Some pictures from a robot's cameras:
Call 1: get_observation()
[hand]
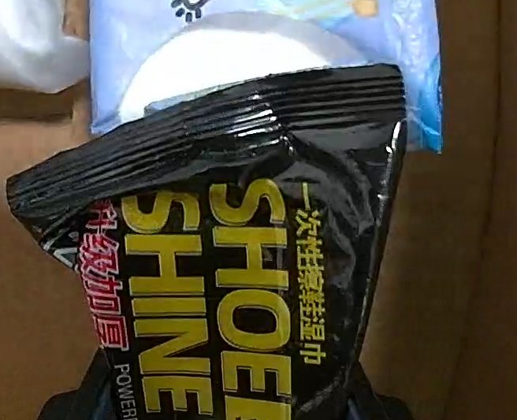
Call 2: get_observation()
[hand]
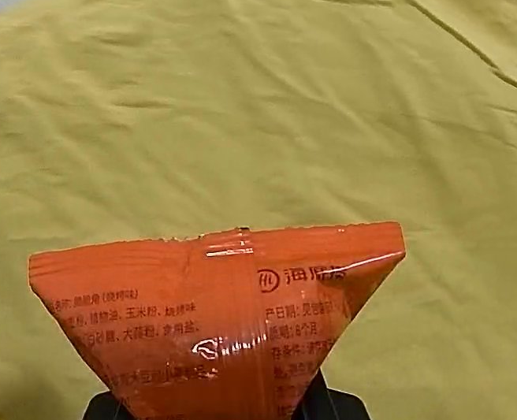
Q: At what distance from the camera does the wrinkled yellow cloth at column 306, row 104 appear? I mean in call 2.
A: It's about 28.2 cm away.
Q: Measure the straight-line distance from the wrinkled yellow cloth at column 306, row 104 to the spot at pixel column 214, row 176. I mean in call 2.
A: ~7.0 cm
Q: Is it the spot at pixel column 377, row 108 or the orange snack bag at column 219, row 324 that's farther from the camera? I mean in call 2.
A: The farther one is the spot at pixel column 377, row 108.
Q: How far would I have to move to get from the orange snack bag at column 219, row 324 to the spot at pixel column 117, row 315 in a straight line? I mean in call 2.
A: 1.9 cm or so.
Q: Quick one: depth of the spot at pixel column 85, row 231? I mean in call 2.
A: Maybe 28.7 cm.
